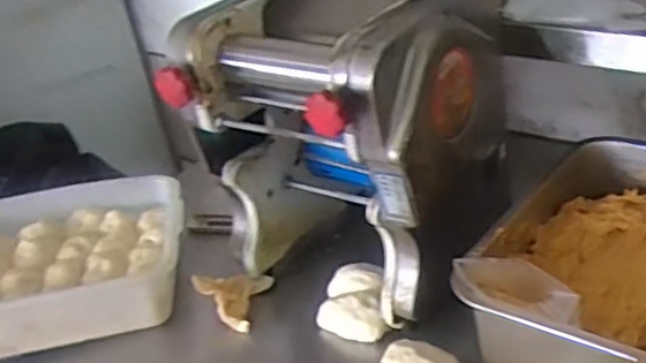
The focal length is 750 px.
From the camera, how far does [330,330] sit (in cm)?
91.6

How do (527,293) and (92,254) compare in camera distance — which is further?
(92,254)

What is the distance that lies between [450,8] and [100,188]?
2.141 feet

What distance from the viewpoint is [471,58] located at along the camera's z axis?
802 mm

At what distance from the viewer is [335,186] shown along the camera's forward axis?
1046 mm

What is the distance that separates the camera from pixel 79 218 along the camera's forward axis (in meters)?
1.121

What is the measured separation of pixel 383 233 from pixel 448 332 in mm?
141

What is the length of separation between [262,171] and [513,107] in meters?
0.523

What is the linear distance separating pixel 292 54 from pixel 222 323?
347 millimetres

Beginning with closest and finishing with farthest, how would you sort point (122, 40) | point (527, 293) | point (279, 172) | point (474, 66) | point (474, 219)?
point (527, 293) → point (474, 66) → point (474, 219) → point (279, 172) → point (122, 40)

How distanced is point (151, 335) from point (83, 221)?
9.07 inches

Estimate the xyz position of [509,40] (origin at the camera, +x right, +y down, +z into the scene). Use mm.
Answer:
(225, -170, 887)

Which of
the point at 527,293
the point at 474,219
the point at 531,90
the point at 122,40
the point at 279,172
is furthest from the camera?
the point at 122,40

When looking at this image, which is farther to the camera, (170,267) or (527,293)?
(170,267)

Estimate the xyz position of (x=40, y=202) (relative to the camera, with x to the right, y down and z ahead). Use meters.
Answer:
(-0.399, 0.030, 1.135)

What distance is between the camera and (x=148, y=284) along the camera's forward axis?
0.941 m

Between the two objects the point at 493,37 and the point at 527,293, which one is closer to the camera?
the point at 527,293

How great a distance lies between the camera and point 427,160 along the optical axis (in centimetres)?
75.1

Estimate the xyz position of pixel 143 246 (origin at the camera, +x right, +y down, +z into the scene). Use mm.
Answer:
(-241, 88, 1063)

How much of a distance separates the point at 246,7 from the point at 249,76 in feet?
0.265

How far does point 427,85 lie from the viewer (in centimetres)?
73.7

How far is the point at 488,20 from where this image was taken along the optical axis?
0.839 m

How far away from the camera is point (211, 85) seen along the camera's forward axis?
88.1 cm
